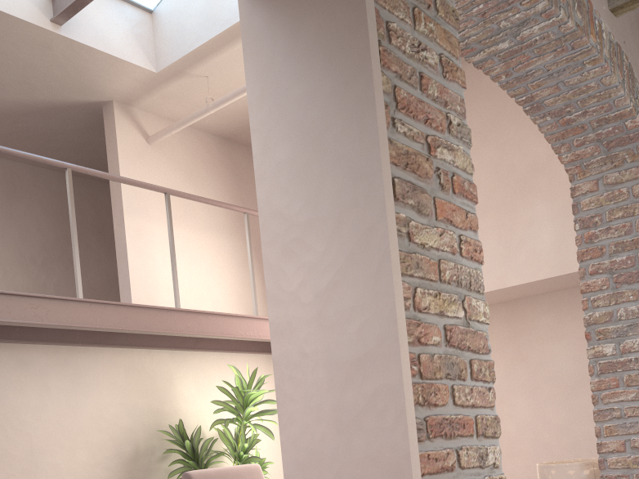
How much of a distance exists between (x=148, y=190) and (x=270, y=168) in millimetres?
5392

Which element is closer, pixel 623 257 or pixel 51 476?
pixel 623 257

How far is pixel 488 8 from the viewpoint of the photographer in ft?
8.87

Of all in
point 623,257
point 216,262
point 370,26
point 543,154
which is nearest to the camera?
point 370,26

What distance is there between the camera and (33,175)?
27.1ft

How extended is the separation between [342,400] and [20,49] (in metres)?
5.38

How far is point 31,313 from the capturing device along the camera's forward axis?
500cm

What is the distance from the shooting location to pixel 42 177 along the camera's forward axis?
8338 millimetres

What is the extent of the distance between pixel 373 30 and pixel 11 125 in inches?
249

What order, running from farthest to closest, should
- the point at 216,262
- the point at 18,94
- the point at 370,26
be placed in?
1. the point at 216,262
2. the point at 18,94
3. the point at 370,26

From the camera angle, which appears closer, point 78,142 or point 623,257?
point 623,257

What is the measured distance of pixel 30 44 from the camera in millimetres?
6169

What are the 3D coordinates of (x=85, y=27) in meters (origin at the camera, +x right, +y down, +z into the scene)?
(-1.78, -1.56, 6.28)

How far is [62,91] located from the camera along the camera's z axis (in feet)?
22.6

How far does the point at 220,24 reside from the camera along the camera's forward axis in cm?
627

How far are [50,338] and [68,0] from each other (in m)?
2.43

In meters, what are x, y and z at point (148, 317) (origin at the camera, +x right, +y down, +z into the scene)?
(-1.31, 0.59, 5.72)

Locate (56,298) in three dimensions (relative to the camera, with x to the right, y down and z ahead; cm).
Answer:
(-179, 40, 516)

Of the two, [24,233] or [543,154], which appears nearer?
[543,154]

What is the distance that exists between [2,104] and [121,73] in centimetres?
117

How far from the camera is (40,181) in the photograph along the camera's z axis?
327 inches

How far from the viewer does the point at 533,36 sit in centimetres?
300

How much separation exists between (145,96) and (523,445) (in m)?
4.67
